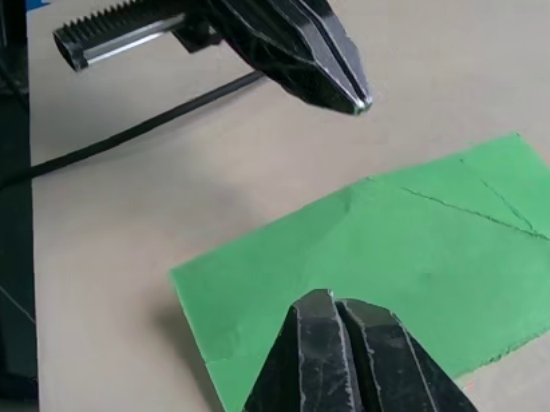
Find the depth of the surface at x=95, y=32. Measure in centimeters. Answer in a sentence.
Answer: The surface at x=95, y=32 sits about 18.2 cm away.
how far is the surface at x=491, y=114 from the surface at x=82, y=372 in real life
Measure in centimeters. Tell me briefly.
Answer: Roughly 20.8 cm.
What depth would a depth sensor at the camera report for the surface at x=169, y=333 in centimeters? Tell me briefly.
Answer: Somewhere near 18.4 cm.
